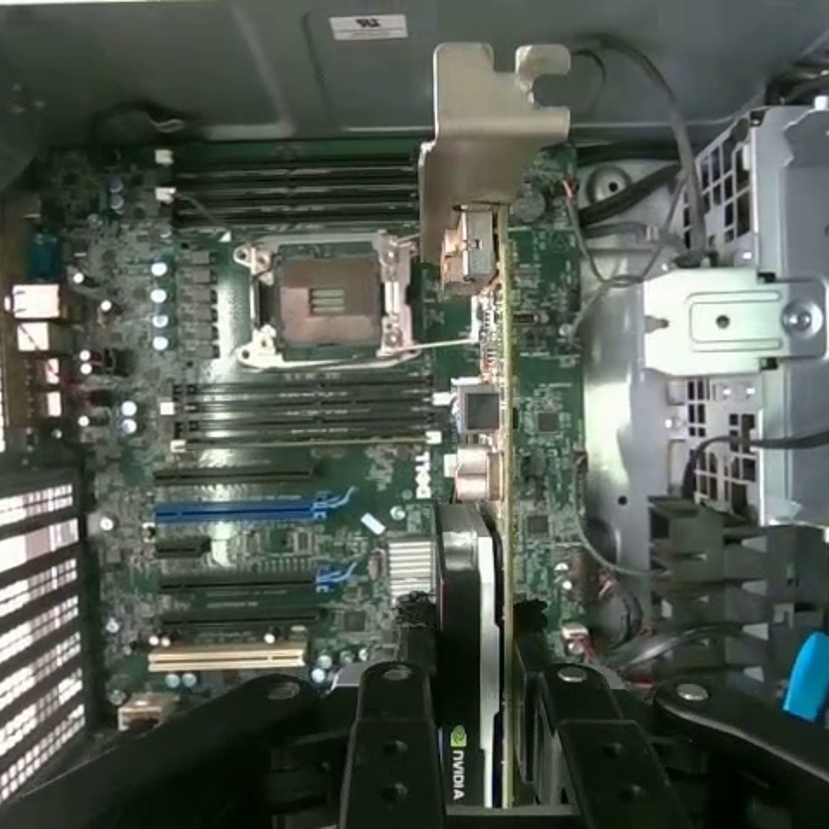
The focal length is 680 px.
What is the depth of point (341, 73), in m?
0.312
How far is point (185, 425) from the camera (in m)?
0.375
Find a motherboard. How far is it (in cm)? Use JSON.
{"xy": [282, 384], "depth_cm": 38.2}
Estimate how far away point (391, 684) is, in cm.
10.6
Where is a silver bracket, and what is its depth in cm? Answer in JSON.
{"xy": [715, 320], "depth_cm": 30.8}
